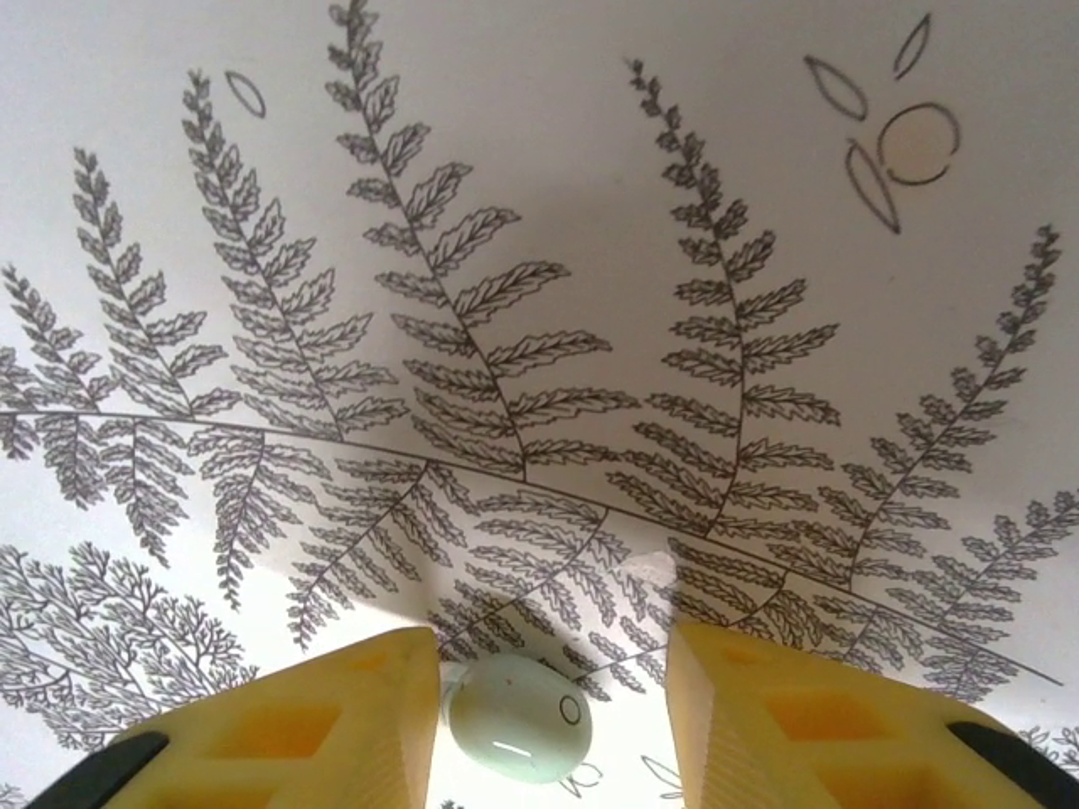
the tiny pale round plastic earbud at (518, 717) est. width (inches): 0.6
the tiny pale round plastic earbud at (518, 717) distance from lens (inches): 3.7
the tiny pale round plastic earbud at (518, 717) longest visible dimension (inches): 0.9
